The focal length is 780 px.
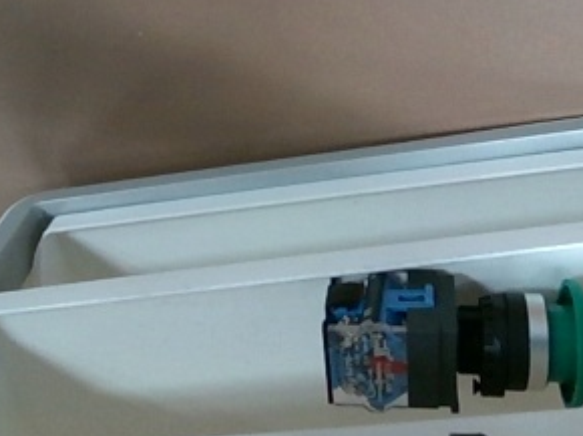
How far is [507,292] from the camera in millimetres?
237

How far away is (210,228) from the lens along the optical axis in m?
0.32

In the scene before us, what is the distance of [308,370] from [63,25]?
0.543ft

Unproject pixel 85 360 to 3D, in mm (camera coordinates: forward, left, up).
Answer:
(271, 71, -49)

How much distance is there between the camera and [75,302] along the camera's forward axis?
0.859 ft

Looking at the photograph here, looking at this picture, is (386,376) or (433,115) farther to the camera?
(433,115)

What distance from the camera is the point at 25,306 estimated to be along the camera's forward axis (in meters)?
0.27

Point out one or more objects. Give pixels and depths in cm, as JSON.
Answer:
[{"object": "green-capped button", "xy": [457, 344], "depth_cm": 22.6}]

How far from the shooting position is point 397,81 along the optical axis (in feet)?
1.00

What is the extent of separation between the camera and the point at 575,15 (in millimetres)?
283

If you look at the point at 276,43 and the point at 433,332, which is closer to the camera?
the point at 433,332

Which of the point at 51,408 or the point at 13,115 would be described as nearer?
the point at 51,408

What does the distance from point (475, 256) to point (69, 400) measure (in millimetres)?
150

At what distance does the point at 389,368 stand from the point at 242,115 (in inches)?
5.19

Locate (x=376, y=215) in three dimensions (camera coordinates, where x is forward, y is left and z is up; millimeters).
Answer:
(303, -33, 1)

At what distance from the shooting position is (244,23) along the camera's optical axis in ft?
0.97

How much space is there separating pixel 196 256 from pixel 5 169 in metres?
0.10

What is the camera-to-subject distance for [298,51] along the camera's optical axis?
0.30 meters
